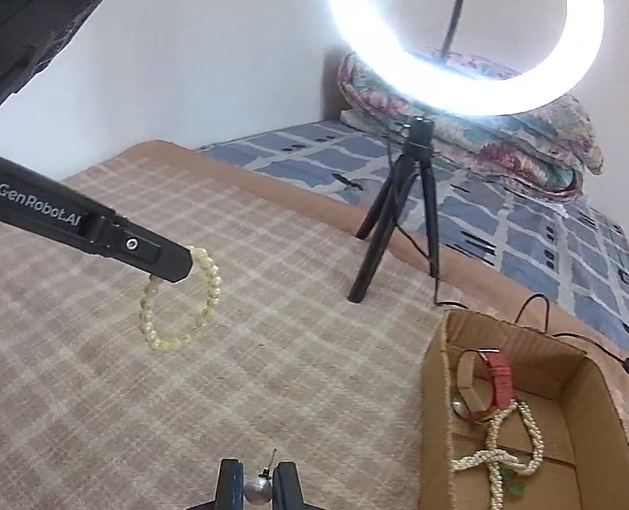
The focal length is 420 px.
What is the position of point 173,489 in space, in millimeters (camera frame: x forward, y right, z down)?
(216, -84, 140)

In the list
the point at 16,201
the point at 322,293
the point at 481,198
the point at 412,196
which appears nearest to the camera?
the point at 16,201

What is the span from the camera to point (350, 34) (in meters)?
0.381

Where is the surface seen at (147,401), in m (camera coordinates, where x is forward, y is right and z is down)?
(0.268, -0.118, 0.102)

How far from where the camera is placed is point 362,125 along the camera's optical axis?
1183 millimetres

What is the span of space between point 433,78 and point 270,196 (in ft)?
1.007

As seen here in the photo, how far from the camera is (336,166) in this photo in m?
0.838

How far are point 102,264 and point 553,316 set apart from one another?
1.804 ft

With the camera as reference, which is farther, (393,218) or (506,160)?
(506,160)

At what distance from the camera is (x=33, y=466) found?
202 millimetres

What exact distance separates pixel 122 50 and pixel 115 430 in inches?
23.83

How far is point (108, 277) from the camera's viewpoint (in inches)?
15.06

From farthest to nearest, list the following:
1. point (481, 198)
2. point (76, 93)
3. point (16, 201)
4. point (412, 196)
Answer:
point (481, 198), point (412, 196), point (76, 93), point (16, 201)

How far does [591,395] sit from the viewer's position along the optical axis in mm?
309

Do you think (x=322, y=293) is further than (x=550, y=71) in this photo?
Yes

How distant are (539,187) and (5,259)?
3.774 feet

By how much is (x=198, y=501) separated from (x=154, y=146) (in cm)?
63.0

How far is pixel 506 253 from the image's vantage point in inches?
26.23

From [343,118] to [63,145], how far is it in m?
0.823

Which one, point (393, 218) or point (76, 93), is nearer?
point (393, 218)

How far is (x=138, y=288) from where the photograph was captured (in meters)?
0.375

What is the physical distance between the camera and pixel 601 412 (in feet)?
0.939

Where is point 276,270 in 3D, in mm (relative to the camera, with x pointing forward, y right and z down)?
(443, -39, 16)
